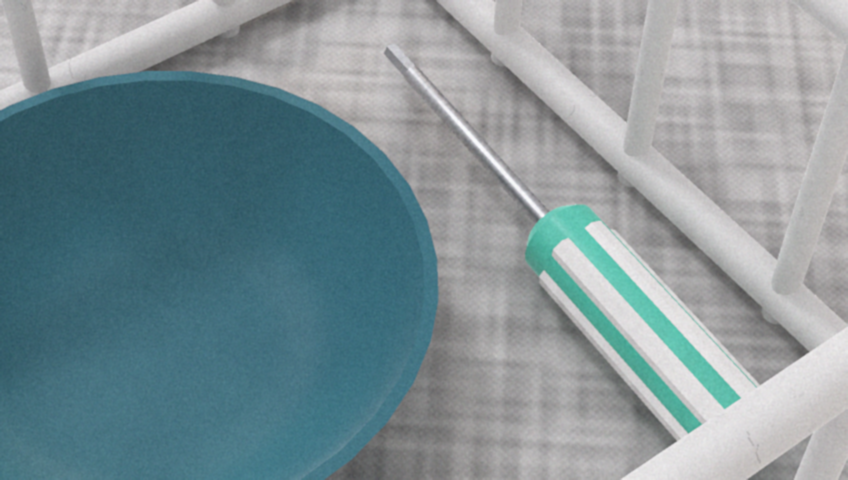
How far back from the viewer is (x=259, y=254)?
14.15 inches

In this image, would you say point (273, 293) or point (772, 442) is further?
point (273, 293)

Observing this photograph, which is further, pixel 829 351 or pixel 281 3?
pixel 281 3

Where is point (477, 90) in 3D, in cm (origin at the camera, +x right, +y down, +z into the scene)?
(1.4, -3.9, 40.0)

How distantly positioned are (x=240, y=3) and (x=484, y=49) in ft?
0.213

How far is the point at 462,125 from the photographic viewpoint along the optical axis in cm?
37.5

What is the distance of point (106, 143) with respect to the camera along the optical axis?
1.189 ft

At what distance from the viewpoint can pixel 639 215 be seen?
37.5cm

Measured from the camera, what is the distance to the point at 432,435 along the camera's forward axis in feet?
1.099

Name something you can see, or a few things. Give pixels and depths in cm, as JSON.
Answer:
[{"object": "screwdriver", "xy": [610, 292], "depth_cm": 33.6}]

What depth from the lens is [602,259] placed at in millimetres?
341

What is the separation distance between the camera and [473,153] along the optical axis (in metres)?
0.372

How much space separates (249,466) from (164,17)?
0.437 feet

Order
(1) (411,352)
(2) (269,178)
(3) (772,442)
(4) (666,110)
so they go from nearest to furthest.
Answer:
(3) (772,442), (1) (411,352), (2) (269,178), (4) (666,110)

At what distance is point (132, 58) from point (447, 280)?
0.101 metres

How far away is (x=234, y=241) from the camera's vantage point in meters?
0.362

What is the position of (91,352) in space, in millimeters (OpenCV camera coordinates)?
(-73, 25, 342)

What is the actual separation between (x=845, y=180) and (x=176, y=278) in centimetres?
16.5
